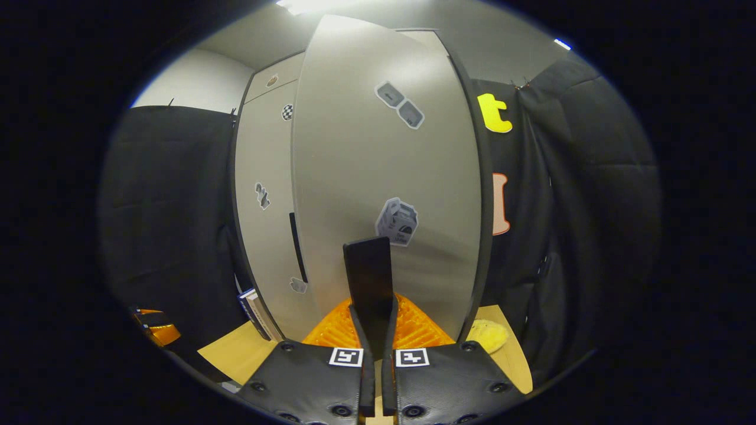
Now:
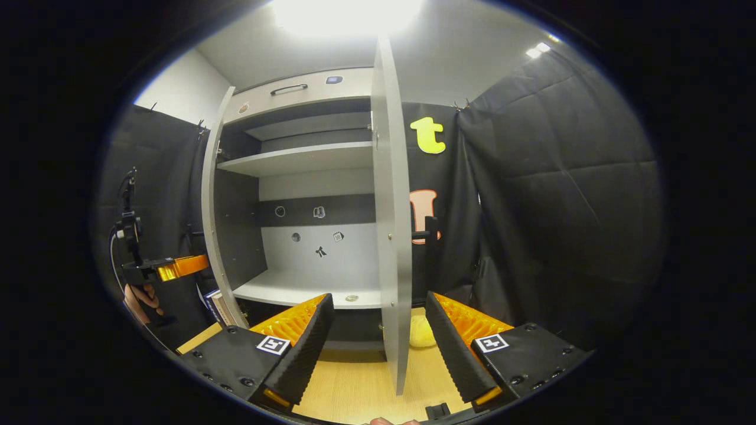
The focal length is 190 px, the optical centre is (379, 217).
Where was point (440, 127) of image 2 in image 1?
[504, 105]
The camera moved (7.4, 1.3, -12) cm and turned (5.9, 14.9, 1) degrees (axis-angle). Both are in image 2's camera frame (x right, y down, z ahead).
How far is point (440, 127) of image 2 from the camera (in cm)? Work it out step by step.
Match in image 1: (504, 105)
Lens distortion: too large to triangulate
Depth: about 101.4 cm
